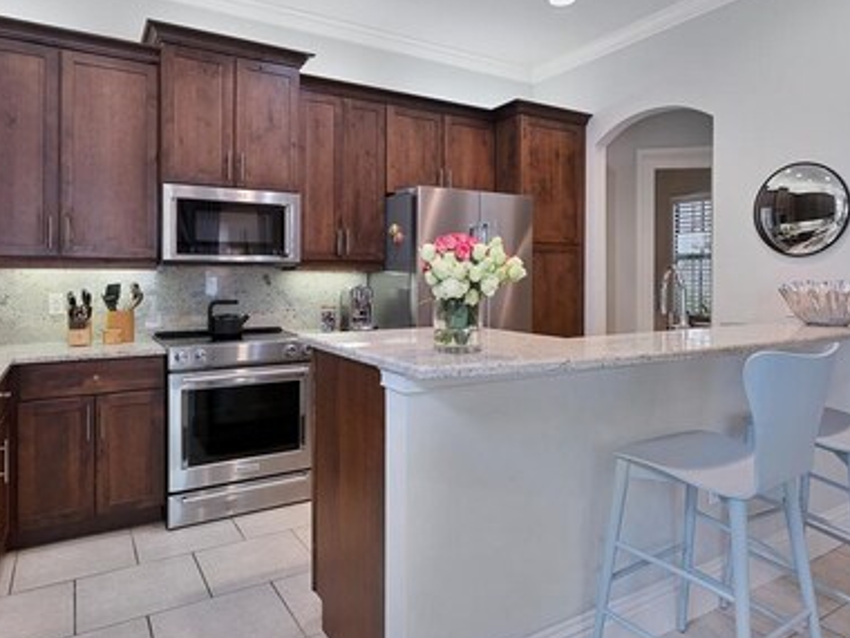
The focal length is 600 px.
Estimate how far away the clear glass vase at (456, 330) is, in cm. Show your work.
Endpoints: (456, 300), (456, 354)
Actual size ≈ 16.5 cm
Size in the image = 354 − 300 = 54 px
Distance from the camera = focal length × actual size ÷ size in the image = 600 × 16.5 ÷ 54 = 183.3 cm
